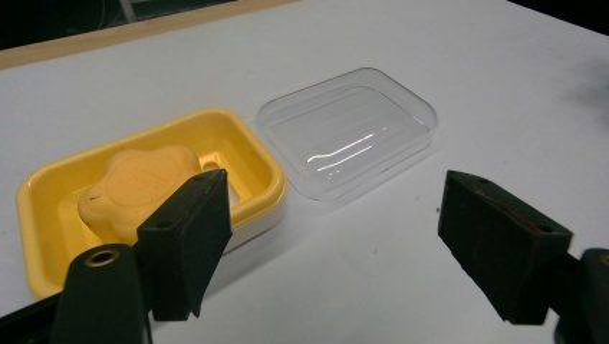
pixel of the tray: [43, 199]
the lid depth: 25.4 cm
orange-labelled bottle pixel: orange-labelled bottle not found
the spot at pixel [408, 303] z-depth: 17.0 cm
